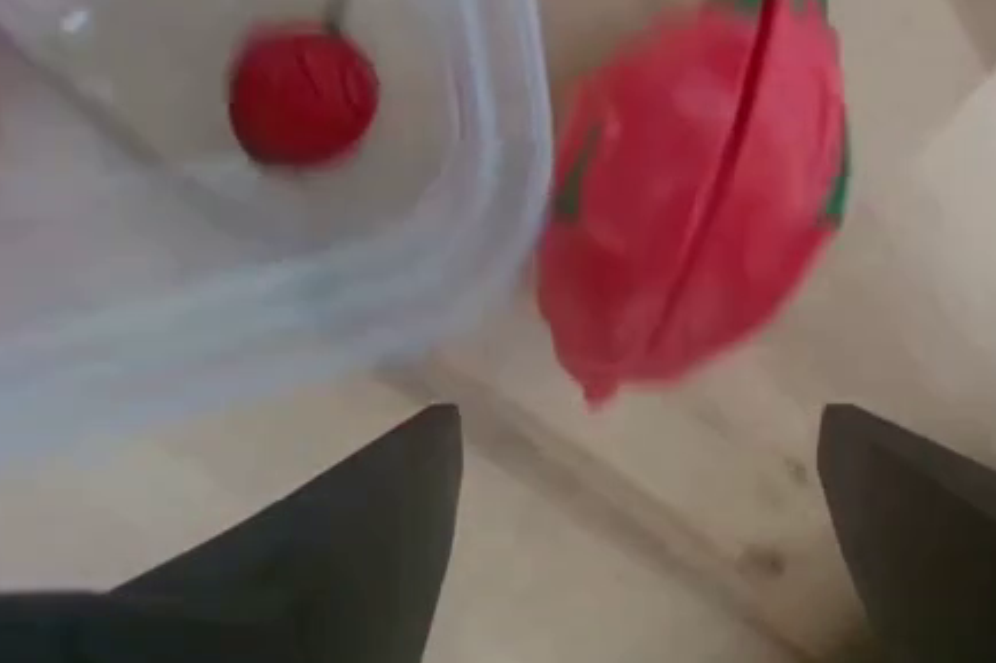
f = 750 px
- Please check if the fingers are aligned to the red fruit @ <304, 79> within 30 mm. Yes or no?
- no
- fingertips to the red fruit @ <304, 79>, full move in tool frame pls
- 55 mm to the left, then 47 mm up, then 29 mm forward
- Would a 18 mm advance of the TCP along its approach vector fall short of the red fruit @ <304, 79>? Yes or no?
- yes
